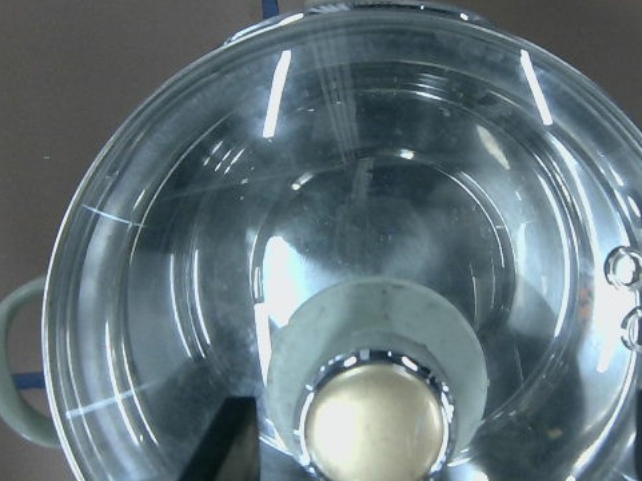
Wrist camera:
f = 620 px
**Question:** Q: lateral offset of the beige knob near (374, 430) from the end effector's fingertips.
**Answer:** Estimate: 0.7 inches to the left.

